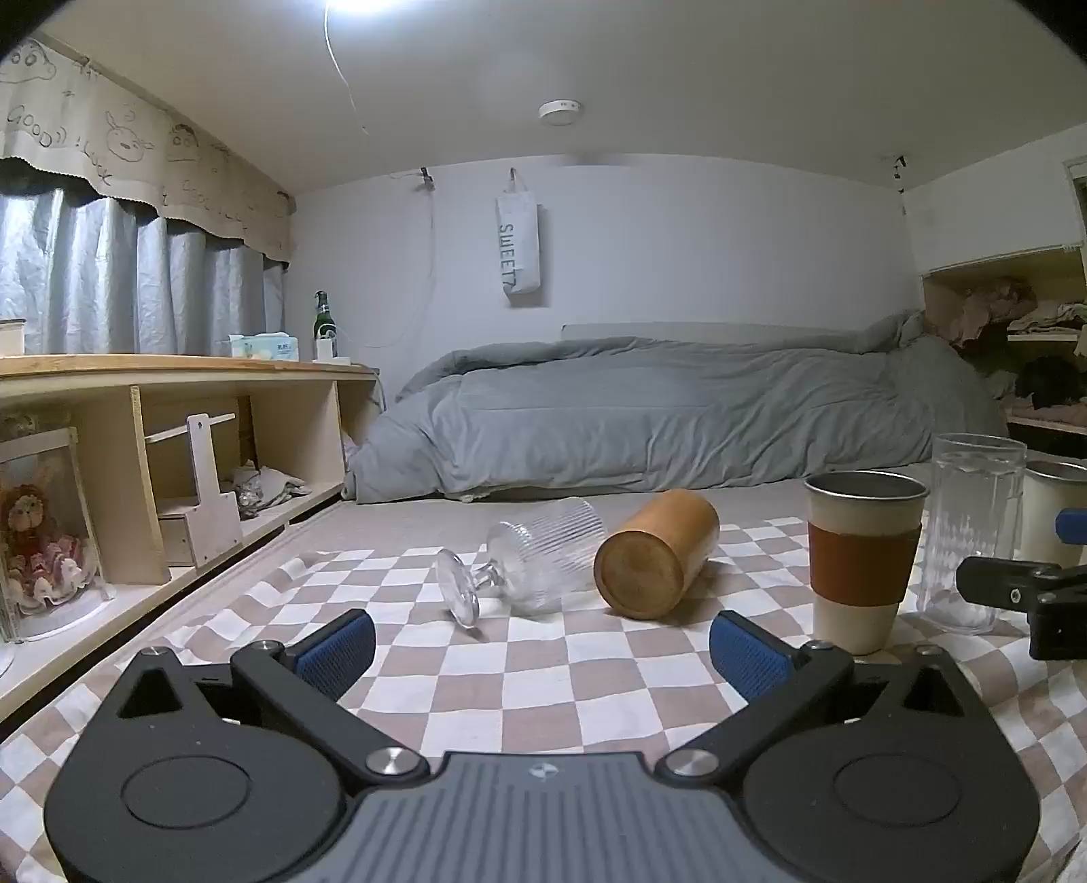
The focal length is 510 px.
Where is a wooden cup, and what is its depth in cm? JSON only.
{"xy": [643, 568], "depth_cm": 34.5}
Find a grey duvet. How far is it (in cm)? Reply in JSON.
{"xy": [617, 412], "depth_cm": 113.2}
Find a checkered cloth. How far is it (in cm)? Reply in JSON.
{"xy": [579, 678], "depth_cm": 28.3}
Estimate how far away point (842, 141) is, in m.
1.069
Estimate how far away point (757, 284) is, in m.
1.411
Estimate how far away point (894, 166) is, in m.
1.136
